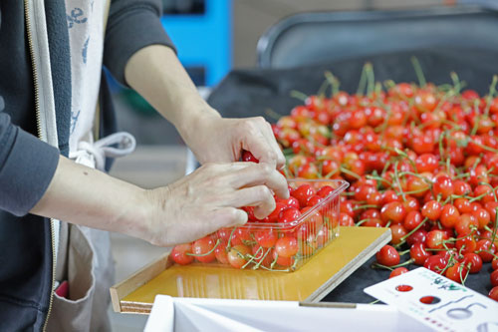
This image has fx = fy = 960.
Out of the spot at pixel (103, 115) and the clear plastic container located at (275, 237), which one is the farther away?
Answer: the spot at pixel (103, 115)
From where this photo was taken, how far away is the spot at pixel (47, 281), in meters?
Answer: 0.96 metres
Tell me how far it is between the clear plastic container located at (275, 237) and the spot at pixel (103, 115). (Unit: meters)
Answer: 0.41 metres
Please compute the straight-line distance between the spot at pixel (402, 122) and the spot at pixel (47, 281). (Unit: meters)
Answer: 0.62 metres
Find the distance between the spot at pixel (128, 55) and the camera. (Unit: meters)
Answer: 1.20 metres
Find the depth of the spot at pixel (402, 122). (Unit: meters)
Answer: 1.37 metres
